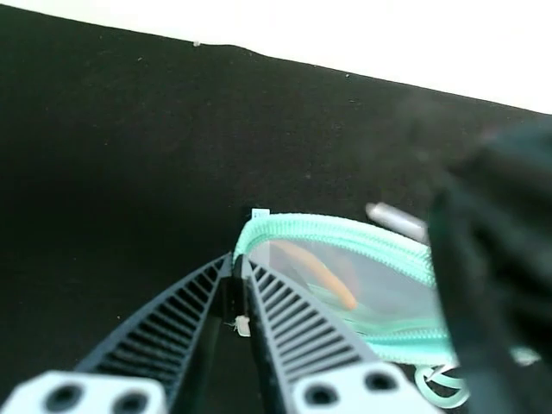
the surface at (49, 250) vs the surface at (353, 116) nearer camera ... the surface at (49, 250)
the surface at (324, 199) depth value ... 304mm
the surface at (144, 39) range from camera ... 316mm
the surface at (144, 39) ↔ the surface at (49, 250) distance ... 178mm
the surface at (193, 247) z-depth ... 287mm
